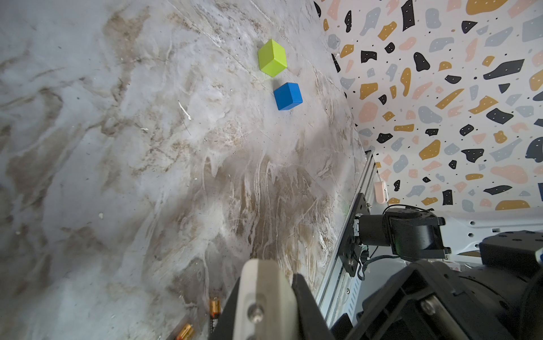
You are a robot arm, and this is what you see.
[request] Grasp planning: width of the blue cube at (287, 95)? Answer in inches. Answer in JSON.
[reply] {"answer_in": 1.6}
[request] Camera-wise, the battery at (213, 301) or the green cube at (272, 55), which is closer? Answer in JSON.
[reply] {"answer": "battery"}
